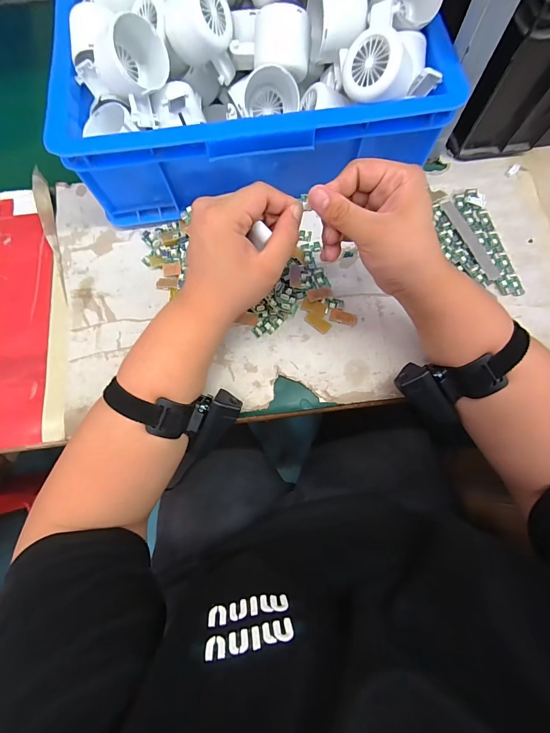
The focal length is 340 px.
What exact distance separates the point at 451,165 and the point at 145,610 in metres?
0.608

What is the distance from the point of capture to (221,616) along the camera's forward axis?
0.265 m

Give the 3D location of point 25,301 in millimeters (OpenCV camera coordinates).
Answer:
(-311, -82, 420)

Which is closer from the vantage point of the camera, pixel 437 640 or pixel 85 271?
pixel 437 640

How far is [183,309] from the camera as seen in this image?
0.294 meters

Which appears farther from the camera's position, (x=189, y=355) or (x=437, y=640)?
(x=189, y=355)

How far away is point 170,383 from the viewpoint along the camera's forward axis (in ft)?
0.993

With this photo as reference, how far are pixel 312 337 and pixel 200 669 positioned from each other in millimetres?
306

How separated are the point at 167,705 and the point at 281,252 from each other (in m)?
0.314

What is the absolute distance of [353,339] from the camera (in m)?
0.396

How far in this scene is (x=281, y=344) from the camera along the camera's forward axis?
0.396m

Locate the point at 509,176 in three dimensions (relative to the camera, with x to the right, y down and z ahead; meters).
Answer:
(0.317, -0.257, 0.454)

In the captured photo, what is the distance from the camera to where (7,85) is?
25.03 inches

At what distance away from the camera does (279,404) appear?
14.73 inches

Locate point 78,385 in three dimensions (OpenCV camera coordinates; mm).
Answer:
(-226, 22, 387)

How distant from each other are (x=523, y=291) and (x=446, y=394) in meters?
0.189

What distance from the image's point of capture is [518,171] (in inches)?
17.87

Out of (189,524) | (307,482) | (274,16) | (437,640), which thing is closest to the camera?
(437,640)

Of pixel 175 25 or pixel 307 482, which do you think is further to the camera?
pixel 307 482

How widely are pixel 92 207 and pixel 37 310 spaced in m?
0.159

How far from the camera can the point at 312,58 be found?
1.197 feet

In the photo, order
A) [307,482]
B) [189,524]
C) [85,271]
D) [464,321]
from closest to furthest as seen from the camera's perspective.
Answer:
[464,321], [85,271], [189,524], [307,482]

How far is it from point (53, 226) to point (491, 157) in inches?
23.35
